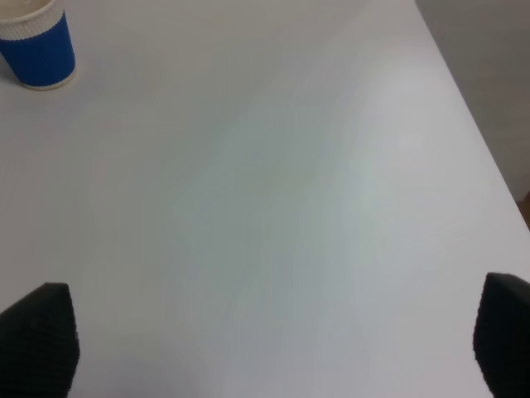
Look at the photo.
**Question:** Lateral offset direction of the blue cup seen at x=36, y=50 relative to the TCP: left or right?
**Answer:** left

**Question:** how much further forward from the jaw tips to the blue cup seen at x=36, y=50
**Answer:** roughly 15 in

